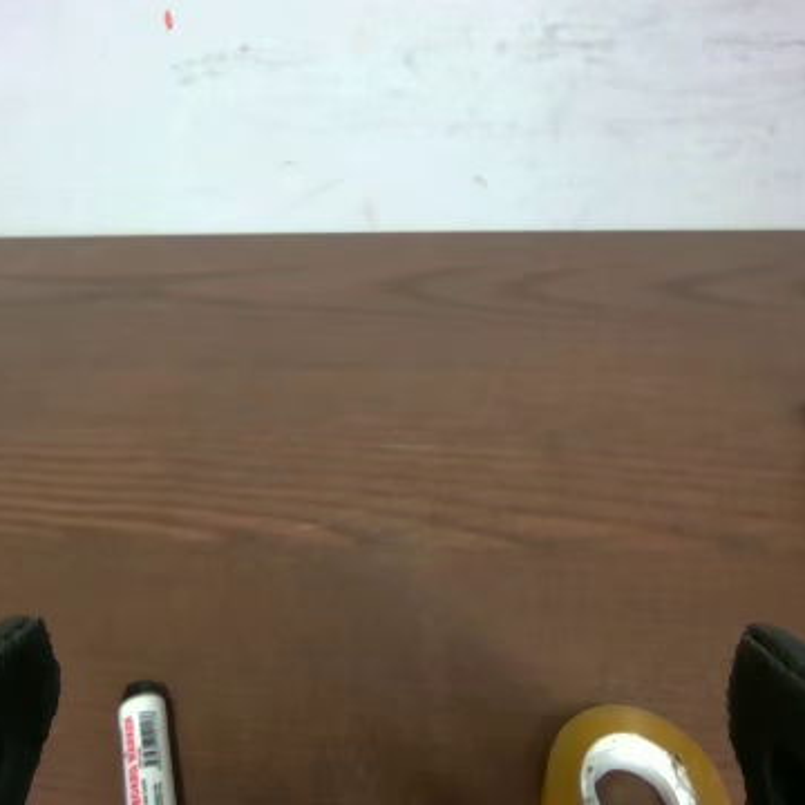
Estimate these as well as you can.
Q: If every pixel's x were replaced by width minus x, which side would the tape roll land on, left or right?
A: left
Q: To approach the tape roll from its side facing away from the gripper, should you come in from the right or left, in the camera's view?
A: right
